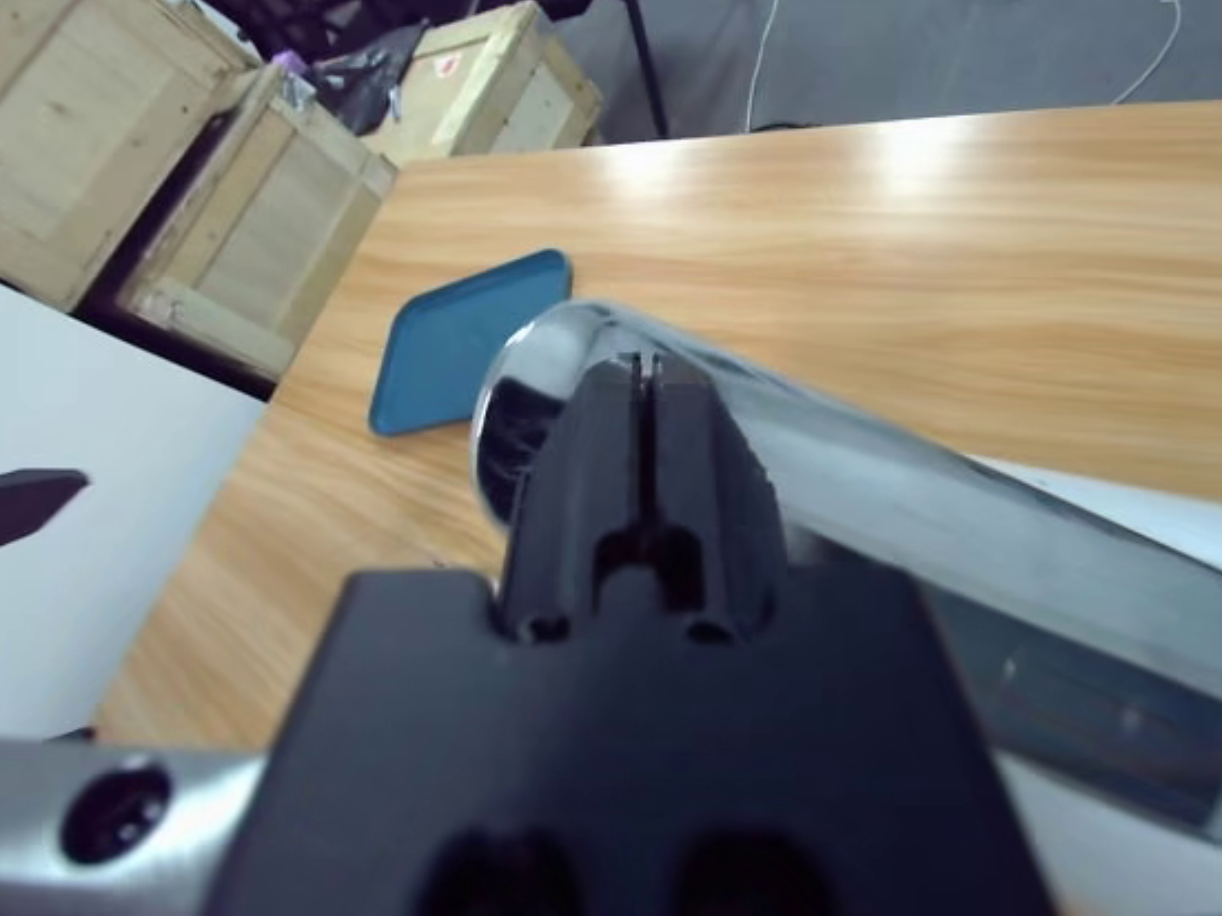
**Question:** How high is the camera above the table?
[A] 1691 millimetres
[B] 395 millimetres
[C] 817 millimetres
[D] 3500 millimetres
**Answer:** B

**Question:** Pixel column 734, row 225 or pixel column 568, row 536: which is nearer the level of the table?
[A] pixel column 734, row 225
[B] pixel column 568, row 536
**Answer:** A

